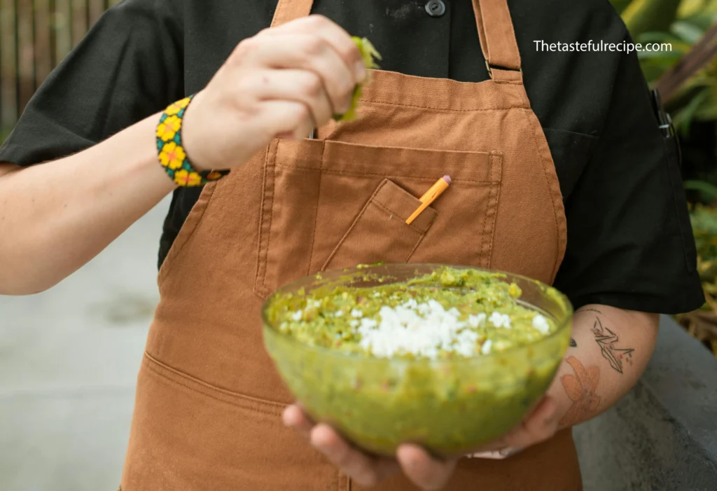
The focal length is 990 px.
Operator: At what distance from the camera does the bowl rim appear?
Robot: approx. 68.1 centimetres
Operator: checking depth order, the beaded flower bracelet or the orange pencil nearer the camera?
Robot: the beaded flower bracelet
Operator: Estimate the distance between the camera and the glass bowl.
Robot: approx. 68.4 centimetres
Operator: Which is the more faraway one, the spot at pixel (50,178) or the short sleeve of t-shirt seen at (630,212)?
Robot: the short sleeve of t-shirt seen at (630,212)
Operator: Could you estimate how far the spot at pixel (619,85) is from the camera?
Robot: approx. 100.5 centimetres
